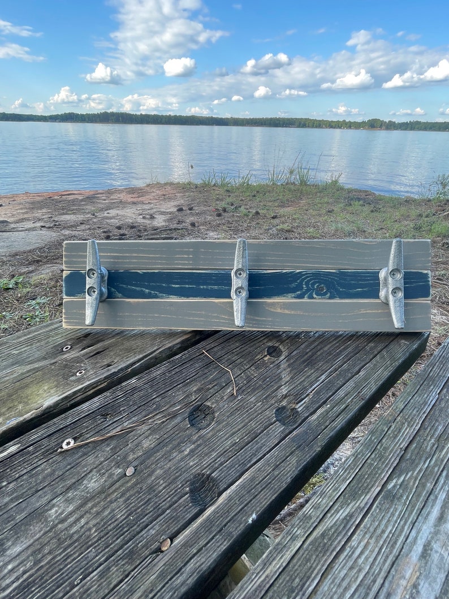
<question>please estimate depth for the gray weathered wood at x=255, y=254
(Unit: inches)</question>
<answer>About 22.3 inches.</answer>
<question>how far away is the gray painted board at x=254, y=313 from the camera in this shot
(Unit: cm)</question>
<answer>About 56.6 centimeters.</answer>
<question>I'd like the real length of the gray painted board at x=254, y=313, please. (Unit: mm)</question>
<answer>About 490 millimeters.</answer>
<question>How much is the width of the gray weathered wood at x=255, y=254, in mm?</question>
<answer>About 32 millimeters.</answer>
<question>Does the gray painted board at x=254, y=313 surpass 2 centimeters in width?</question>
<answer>Yes.</answer>
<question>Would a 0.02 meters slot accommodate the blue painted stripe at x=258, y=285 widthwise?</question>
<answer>No.</answer>
